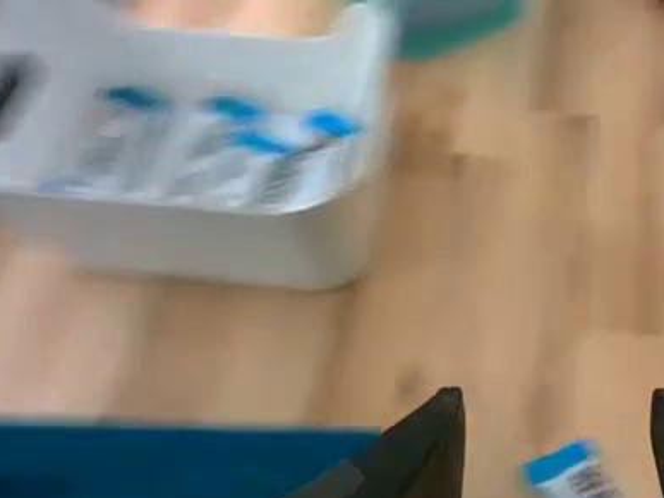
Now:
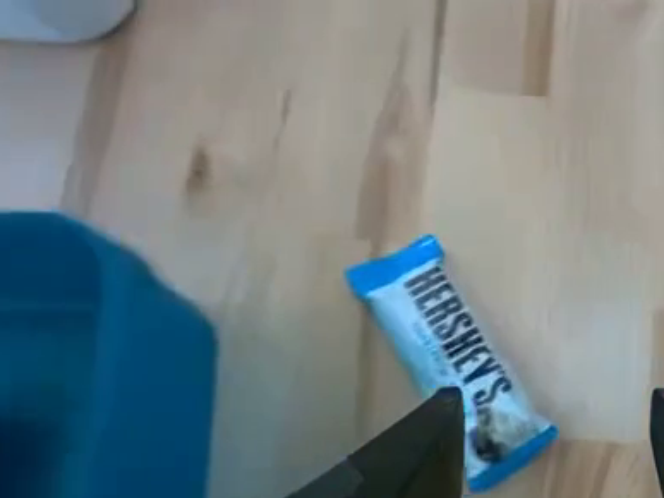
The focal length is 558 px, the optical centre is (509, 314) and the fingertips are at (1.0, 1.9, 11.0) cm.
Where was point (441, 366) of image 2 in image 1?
out of view
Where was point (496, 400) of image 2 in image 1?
out of view
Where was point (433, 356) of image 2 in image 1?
out of view
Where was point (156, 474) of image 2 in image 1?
out of view
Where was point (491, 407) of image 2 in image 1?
out of view
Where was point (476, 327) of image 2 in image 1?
out of view
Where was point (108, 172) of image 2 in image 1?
[340, 389]
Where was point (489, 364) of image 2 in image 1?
out of view
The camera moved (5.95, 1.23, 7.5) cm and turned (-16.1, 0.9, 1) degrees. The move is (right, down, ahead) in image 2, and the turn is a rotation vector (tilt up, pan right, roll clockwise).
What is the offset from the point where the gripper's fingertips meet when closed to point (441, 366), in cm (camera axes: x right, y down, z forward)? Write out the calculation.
Same point in image 1: out of view, so can't triangulate
Estimated depth ~ 18.5 cm
Right of the camera = (x - centre x) * depth / focal length = (441 - 509) * 18.5 / 558 = -2.3 cm
Down from the camera = (y - centre y) * depth / focal length = (366 - 314) * 18.5 / 558 = 1.7 cm
Offset = (right, down, depth) - fingertips = (-2.3, 1.7, 18.5) - (1.0, 1.9, 11.0) = (-3.3, -0.2, 7.5) cm
Between the fingers? no
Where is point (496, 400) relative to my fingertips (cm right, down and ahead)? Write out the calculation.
Same point in image 1: out of view, so can't triangulate
Estimated depth ~ 18.3 cm
Right of the camera = (x - centre x) * depth / focal length = (496 - 509) * 18.3 / 558 = -0.4 cm
Down from the camera = (y - centre y) * depth / focal length = (400 - 314) * 18.3 / 558 = 2.8 cm
Offset = (right, down, depth) - fingertips = (-0.4, 2.8, 18.3) - (1.0, 1.9, 11.0) = (-1.4, 0.9, 7.3) cm
Between the fingers? no
